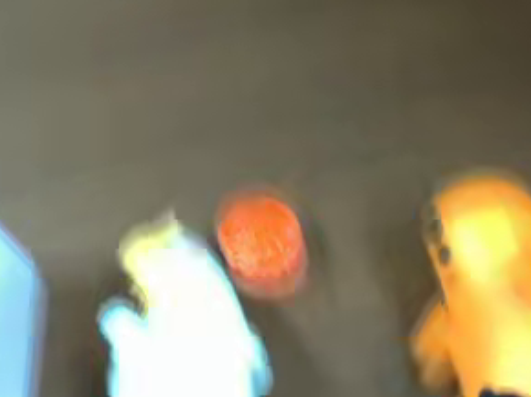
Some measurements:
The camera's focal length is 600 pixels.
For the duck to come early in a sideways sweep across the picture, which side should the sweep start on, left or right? Left
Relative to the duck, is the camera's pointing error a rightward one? Yes
